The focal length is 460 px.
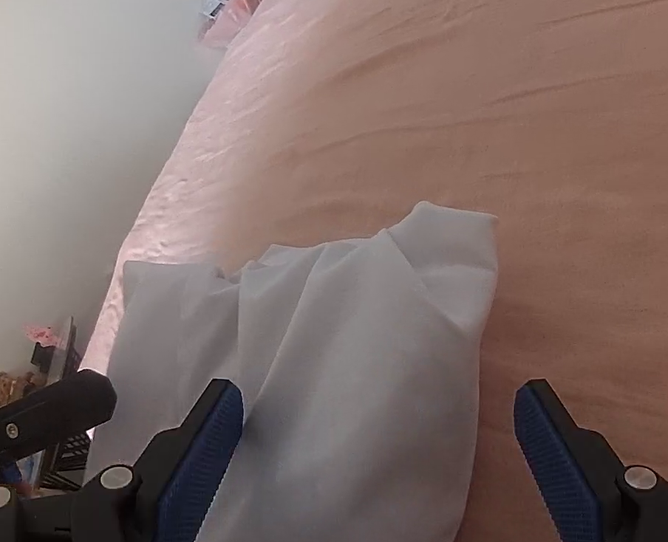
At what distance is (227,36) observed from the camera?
199.0cm

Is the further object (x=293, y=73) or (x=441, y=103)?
(x=293, y=73)

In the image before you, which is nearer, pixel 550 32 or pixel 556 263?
pixel 556 263

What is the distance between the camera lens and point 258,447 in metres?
0.134

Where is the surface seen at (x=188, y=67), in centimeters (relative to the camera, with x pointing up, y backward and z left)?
(98.7, -199.6, 73.8)

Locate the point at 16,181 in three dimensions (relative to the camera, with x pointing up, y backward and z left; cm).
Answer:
(36.2, -154.1, 134.6)

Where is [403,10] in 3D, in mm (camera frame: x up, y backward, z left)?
(238, -362, -59)

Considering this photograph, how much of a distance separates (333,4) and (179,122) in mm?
1653

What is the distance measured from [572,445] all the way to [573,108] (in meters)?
0.157

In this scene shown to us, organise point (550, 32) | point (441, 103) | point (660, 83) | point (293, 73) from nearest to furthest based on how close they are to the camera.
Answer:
1. point (660, 83)
2. point (550, 32)
3. point (441, 103)
4. point (293, 73)

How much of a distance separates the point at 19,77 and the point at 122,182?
0.719 metres

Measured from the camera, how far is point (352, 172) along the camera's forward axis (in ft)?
0.975

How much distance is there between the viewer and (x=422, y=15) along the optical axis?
1.077 ft

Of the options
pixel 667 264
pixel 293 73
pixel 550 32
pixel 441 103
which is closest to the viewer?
pixel 667 264

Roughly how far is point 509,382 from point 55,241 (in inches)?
76.92

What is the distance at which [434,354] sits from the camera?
0.431 ft

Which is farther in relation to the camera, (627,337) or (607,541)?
(627,337)

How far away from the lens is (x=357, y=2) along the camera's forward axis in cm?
47.2

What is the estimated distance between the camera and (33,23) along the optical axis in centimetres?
151.4

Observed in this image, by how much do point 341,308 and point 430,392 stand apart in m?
0.040

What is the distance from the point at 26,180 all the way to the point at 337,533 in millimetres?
2005

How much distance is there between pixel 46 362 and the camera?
146.2cm

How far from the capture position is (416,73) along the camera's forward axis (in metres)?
0.293
